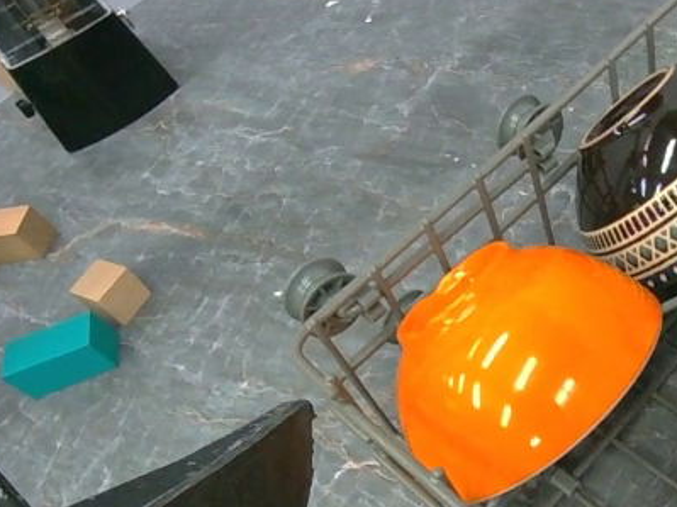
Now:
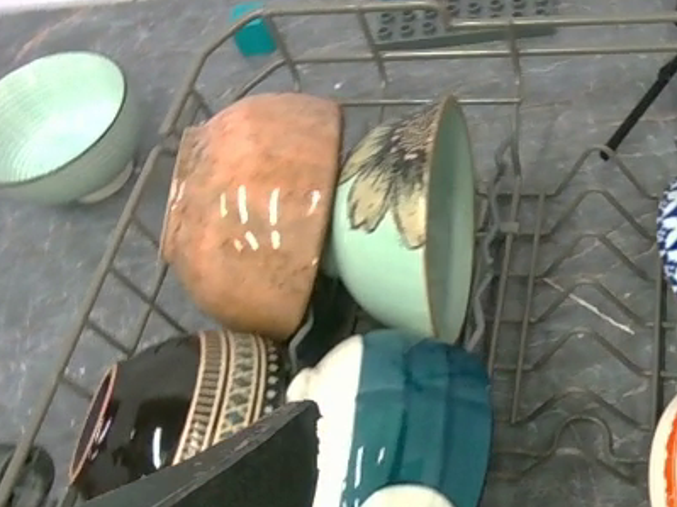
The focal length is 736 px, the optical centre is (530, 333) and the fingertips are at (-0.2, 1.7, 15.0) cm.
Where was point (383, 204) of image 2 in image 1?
out of view
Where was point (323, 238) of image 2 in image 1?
out of view
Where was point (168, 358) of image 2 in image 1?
out of view
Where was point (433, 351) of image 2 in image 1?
out of view
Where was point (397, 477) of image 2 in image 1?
out of view
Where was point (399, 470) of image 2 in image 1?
out of view
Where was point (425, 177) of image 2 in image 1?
out of view
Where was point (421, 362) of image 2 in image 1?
out of view
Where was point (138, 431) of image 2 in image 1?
[654, 137]
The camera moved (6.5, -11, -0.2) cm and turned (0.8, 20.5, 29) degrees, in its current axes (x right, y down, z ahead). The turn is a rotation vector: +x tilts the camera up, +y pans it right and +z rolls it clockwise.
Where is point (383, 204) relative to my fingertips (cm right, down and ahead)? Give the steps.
Same point in image 1: out of view, so can't triangulate
Depth by eye ~ 30.3 cm
Right of the camera = (x - centre x) * depth / focal length = (383 - 530) * 30.3 / 736 = -6.1 cm
Down from the camera = (y - centre y) * depth / focal length = (204 - 333) * 30.3 / 736 = -5.3 cm
Offset = (right, down, depth) - fingertips = (-6.1, -5.3, 30.3) - (-0.2, 1.7, 15.0) = (-5.9, -7.0, 15.3) cm
Is that point where the fingertips would close? no
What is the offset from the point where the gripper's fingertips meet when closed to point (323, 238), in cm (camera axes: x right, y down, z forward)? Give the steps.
Same point in image 1: out of view, so can't triangulate
Depth by eye ~ 32.5 cm
Right of the camera = (x - centre x) * depth / focal length = (323 - 530) * 32.5 / 736 = -9.1 cm
Down from the camera = (y - centre y) * depth / focal length = (238 - 333) * 32.5 / 736 = -4.2 cm
Offset = (right, down, depth) - fingertips = (-9.1, -4.2, 32.5) - (-0.2, 1.7, 15.0) = (-8.9, -5.9, 17.5) cm
Is that point where the fingertips would close? no
